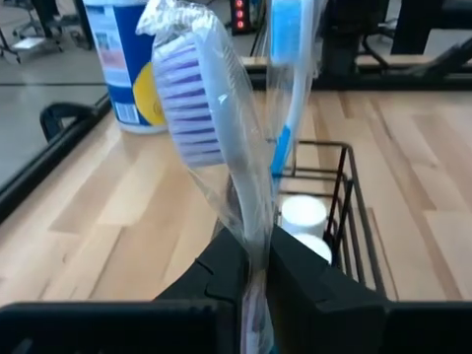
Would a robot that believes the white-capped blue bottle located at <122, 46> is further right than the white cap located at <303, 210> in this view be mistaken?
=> yes
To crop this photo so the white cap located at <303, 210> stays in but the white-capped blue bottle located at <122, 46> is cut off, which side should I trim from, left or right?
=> left
